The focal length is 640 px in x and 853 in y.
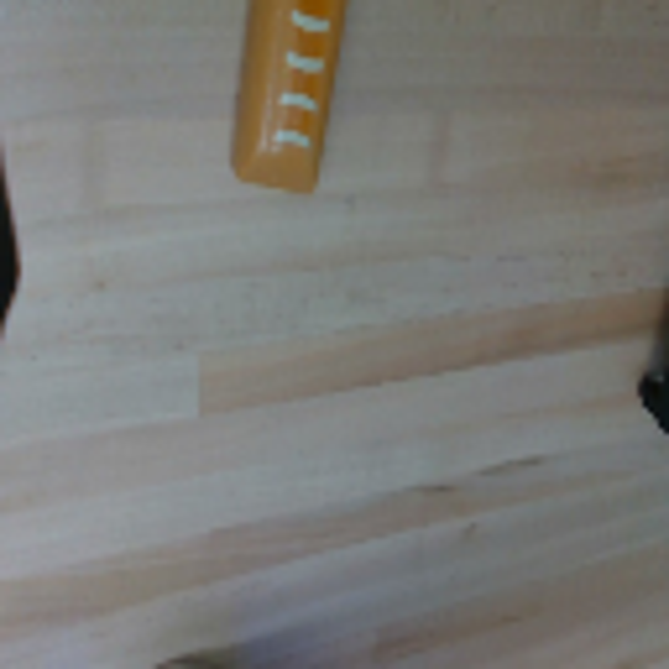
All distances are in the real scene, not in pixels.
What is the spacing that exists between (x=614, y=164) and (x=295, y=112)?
24.6 centimetres

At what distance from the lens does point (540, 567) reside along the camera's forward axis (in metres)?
0.585

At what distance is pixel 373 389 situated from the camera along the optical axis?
1.497 feet

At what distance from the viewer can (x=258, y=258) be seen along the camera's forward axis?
0.394m

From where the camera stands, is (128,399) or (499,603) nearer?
(128,399)

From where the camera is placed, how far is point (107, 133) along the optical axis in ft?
1.121

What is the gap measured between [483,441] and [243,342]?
0.689 feet

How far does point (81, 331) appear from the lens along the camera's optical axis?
14.69 inches

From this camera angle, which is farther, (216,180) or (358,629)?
(358,629)

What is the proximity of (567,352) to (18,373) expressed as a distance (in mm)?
385

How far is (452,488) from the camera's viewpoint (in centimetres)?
51.5

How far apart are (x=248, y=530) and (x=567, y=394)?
0.867ft

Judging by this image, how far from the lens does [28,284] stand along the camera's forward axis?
355 mm

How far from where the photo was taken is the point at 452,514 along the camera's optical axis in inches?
20.64

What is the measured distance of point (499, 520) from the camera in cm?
54.5

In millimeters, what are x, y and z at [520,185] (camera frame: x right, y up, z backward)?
(125, 75, -438)

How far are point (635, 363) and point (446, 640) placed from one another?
240 mm

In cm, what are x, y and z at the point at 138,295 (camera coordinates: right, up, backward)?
(-11.5, 1.6, -37.7)

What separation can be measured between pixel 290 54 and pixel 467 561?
1.181 feet

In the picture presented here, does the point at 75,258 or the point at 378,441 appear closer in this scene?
the point at 75,258

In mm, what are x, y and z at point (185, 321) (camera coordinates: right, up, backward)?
(-91, 5, -392)
